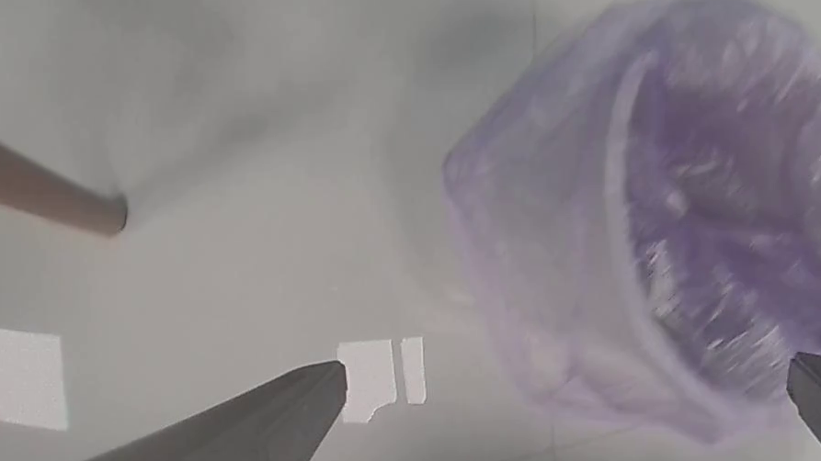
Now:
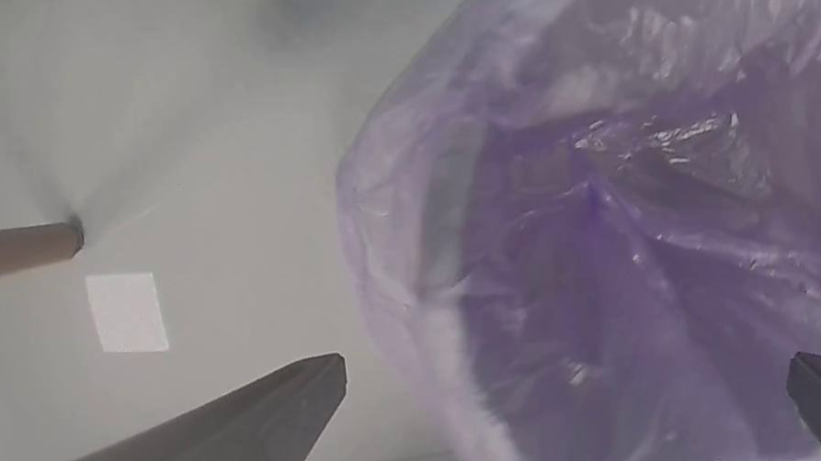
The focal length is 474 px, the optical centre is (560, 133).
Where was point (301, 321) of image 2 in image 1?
[330, 332]
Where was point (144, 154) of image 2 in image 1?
[200, 153]
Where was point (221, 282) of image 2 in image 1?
[256, 285]
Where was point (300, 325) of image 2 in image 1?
[328, 335]
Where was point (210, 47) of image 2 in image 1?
[282, 69]
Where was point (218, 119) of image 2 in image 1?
[280, 133]
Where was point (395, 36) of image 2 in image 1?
[444, 88]
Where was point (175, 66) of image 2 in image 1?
[245, 79]
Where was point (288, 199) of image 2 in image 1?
[335, 214]
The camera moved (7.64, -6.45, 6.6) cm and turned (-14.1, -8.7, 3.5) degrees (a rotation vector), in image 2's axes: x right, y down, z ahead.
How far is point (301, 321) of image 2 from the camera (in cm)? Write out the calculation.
Same point in image 1: (330, 332)
Lens distortion: too large to triangulate
Depth by eye ~ 31.0 cm
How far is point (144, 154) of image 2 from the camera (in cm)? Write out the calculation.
Same point in image 1: (200, 153)
Lens distortion: too large to triangulate
Depth by eye ~ 27.5 cm
